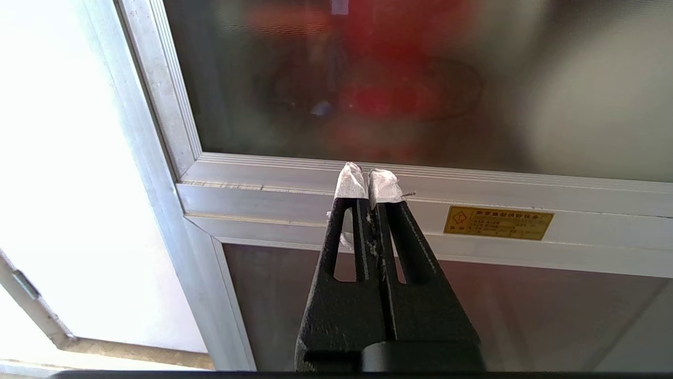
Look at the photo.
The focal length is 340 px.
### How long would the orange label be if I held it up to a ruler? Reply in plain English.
The longest visible dimension of the orange label is 0.097 meters.

